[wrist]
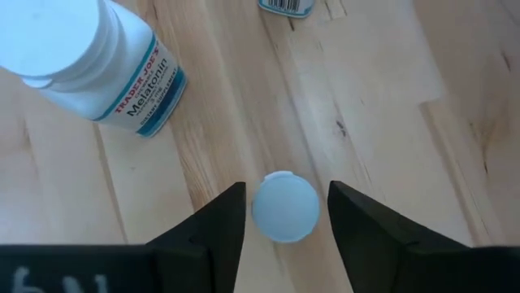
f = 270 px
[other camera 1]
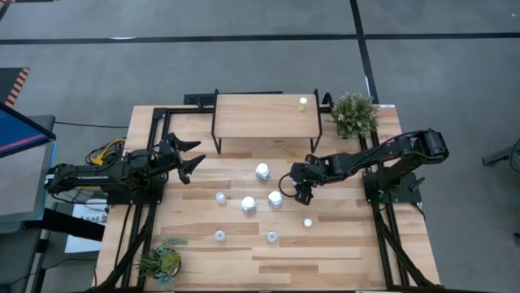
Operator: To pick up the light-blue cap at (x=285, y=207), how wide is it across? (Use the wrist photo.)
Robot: 0.025 metres
